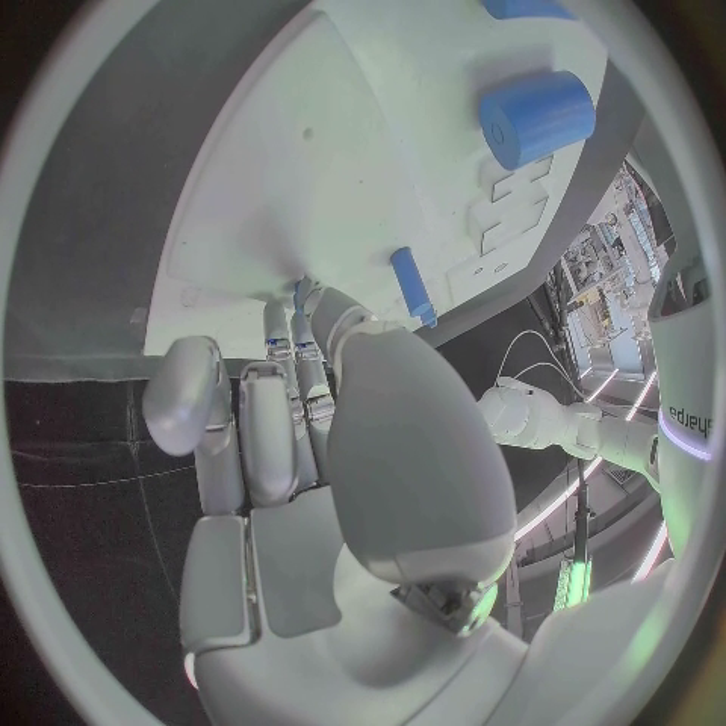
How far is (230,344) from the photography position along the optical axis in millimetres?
191

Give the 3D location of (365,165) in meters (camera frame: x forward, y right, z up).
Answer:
(0.084, 0.004, 0.079)

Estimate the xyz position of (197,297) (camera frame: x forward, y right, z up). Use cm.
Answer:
(11.7, -11.2, 3.7)

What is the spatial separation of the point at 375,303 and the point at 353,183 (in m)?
0.139

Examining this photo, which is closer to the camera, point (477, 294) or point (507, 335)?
point (477, 294)

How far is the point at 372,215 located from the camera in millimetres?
115

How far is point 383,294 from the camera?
0.214 metres

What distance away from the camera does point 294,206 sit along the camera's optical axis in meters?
0.092

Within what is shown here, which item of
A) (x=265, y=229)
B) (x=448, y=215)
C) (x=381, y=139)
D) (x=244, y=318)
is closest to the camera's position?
(x=381, y=139)

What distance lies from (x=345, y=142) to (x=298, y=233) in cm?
5.1

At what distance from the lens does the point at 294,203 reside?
90mm

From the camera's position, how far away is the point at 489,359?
0.685m

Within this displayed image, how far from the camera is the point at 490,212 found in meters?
0.118

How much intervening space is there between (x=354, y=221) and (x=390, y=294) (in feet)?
0.364

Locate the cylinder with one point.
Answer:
(537, 117)

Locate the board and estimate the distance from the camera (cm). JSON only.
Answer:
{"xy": [303, 167], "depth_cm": 7.5}

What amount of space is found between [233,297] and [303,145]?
0.102 meters

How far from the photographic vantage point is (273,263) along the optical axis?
0.123m

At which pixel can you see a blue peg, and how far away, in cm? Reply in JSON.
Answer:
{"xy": [412, 286], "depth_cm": 13.0}

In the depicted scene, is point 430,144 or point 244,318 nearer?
point 430,144
